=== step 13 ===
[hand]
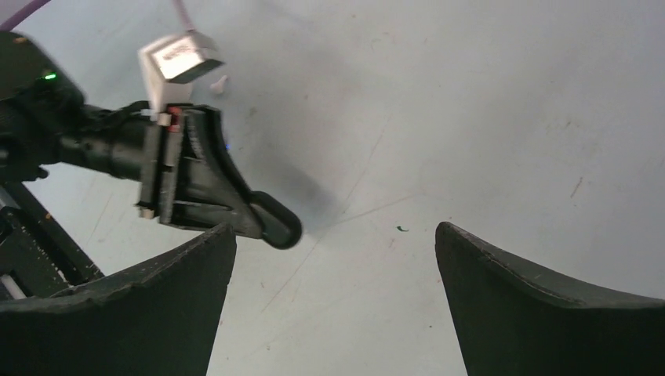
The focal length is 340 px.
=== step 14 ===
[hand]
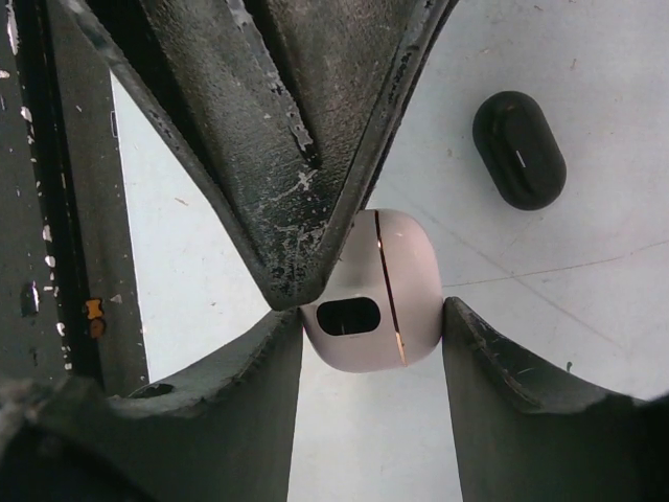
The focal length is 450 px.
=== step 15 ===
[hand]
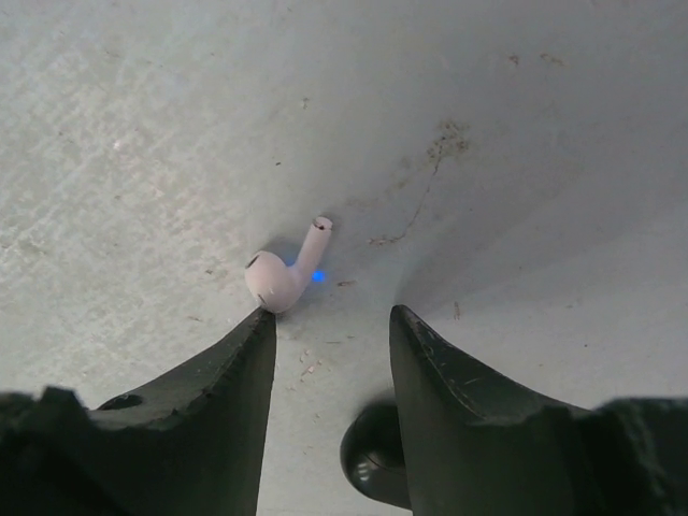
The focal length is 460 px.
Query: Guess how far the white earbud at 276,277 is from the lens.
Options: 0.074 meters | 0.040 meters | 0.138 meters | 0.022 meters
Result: 0.138 meters
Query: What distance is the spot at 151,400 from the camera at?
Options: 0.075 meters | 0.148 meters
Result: 0.075 meters
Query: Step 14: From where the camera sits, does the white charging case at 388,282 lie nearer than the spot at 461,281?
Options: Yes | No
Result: Yes
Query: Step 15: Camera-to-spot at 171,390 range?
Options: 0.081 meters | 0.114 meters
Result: 0.081 meters
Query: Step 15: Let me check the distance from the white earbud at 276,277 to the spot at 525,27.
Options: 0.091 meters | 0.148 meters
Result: 0.091 meters
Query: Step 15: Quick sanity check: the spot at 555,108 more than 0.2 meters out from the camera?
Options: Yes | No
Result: No
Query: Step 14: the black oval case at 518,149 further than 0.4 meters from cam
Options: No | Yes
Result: No
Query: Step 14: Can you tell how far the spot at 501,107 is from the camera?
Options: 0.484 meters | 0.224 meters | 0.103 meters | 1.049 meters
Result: 0.224 meters
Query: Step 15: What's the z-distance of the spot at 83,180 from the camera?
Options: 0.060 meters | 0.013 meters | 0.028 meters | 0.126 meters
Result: 0.126 meters
